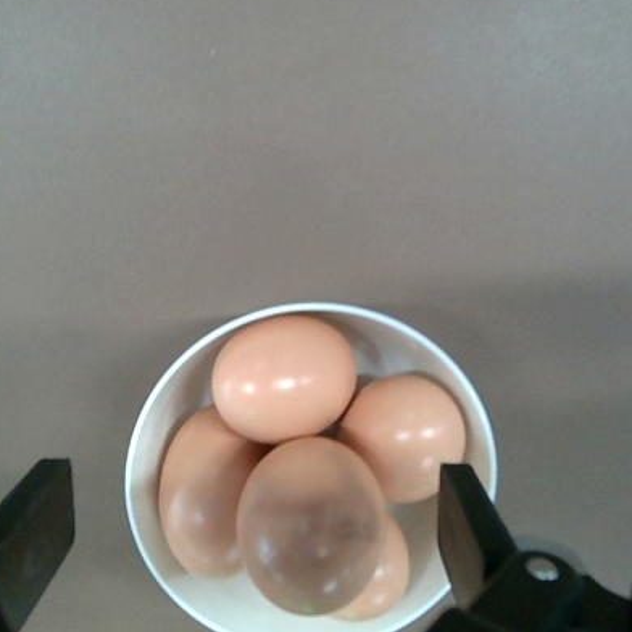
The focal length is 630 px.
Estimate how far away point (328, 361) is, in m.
0.19
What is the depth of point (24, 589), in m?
0.12
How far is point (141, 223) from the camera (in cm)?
22.7
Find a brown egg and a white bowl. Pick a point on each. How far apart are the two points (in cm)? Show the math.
Brown egg: pixel (210, 463), depth ~ 19.1 cm
White bowl: pixel (228, 605), depth ~ 20.0 cm
Difference in the image plane ~ 5.0 cm
Depth difference = 20.0 - 19.1 = 0.9 cm
Straight-line distance = sqrt(difference in the image plane**2 + depth difference**2) = sqrt(5.0**2 + 0.9**2) = 5.1 cm
